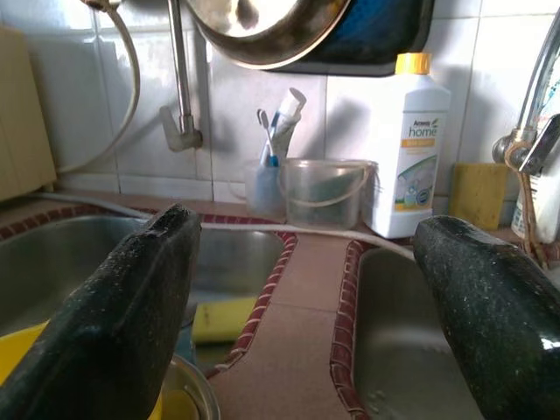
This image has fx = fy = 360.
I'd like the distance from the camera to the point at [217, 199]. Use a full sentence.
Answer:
The range from the camera to the point at [217, 199] is 60.4 centimetres.
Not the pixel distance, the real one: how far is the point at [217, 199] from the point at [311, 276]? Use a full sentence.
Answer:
The distance of the point at [217, 199] from the point at [311, 276] is about 28.6 centimetres.
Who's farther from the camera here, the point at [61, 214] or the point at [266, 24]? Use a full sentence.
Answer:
In terms of distance to the camera, between the point at [61, 214] and the point at [266, 24] the larger belongs to the point at [61, 214].
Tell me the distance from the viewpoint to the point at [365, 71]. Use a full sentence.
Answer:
The point at [365, 71] lies at roughly 48.0 centimetres from the camera.
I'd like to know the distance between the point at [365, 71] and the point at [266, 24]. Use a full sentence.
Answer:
The distance of the point at [365, 71] from the point at [266, 24] is about 14.6 centimetres.
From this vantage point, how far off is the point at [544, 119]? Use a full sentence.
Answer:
The z-distance from the camera to the point at [544, 119] is 42.4 centimetres.
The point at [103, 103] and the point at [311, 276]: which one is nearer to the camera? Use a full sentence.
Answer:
Of the two, the point at [103, 103] and the point at [311, 276], the one nearest the camera is the point at [311, 276].
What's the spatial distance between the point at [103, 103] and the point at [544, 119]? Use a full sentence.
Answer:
From the point at [103, 103] to the point at [544, 119] it is 65.1 centimetres.
